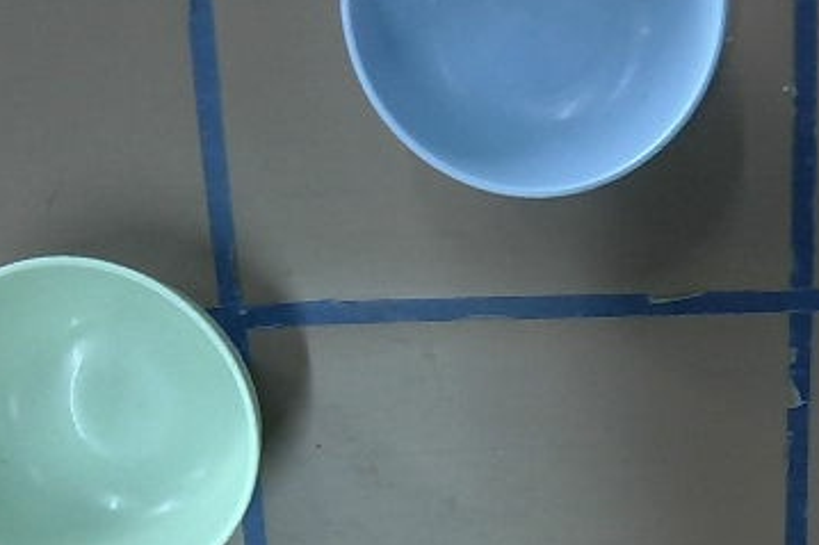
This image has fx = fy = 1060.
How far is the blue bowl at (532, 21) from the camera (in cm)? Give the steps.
Physical size ≈ 13.2 cm
Edge pixels: (347, 37), (722, 37)
Size in pixels = 722 - 347 = 375 px
Depth = focal length · physical size / size in pixels = 1060 · 13.2 / 375 = 37.3 cm
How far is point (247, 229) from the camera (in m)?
0.441
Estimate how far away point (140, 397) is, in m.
0.448
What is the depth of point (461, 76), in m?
0.415
